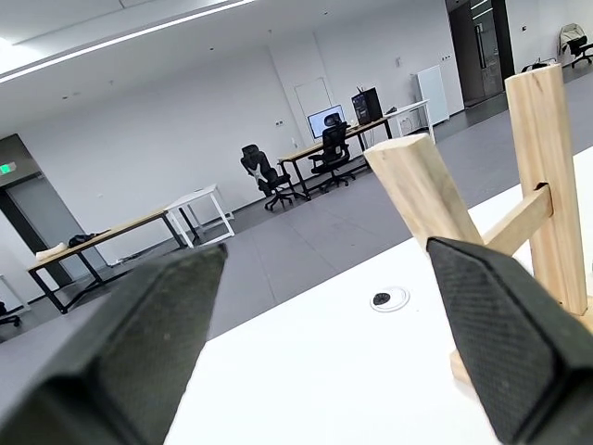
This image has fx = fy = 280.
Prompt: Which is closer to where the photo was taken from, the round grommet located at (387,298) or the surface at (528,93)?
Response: surface at (528,93)

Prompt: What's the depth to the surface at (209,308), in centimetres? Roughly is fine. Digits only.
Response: 9

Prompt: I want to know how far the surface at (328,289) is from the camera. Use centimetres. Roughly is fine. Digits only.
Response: 47

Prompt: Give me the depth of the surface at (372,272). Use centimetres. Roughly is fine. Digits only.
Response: 47

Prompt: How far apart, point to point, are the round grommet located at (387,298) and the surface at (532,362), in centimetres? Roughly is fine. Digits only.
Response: 37

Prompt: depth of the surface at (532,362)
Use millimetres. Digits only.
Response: 52

